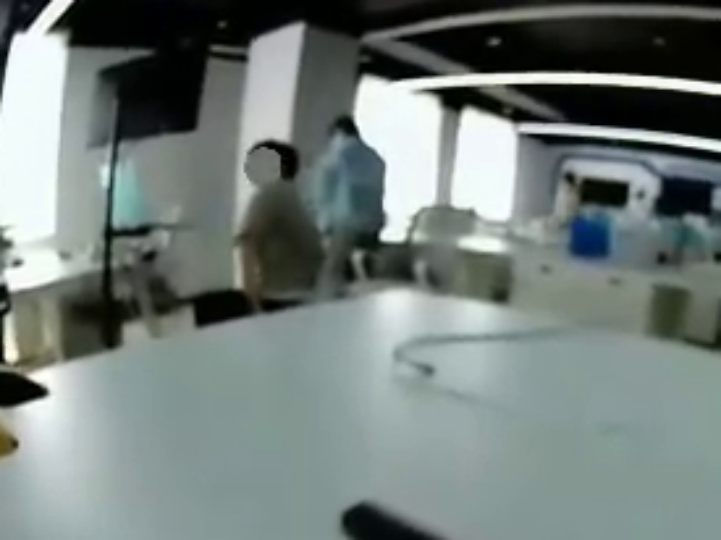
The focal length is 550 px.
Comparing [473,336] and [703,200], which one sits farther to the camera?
[703,200]

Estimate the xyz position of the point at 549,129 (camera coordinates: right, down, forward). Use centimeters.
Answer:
(175.4, -145.9, 518.8)

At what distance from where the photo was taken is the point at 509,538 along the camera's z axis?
0.35 metres

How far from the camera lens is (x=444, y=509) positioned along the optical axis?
15.47 inches

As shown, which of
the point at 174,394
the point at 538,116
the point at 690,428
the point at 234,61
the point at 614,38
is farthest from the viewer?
the point at 538,116

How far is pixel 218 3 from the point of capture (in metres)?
3.53

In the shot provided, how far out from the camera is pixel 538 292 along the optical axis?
2702 mm

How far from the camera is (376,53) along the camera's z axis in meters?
4.53

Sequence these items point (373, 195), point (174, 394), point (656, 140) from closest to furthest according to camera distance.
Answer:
point (174, 394) → point (373, 195) → point (656, 140)

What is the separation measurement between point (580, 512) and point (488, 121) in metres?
5.29

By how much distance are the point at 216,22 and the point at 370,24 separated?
44.57 inches

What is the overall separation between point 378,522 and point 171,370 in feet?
1.60

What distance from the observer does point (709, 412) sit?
59.5 cm

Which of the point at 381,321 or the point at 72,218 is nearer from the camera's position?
the point at 381,321

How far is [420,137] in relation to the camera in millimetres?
5176

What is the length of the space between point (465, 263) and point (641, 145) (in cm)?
310.4

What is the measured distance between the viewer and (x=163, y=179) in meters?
3.80

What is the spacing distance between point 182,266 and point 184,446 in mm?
1954

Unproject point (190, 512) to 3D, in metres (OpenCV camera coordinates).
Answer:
(-0.142, 0.176, 0.392)

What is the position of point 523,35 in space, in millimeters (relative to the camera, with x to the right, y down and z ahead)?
(1108, -1896, 3962)

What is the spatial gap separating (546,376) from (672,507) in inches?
14.28

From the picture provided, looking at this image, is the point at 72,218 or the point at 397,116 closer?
the point at 72,218

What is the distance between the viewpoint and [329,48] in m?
3.80
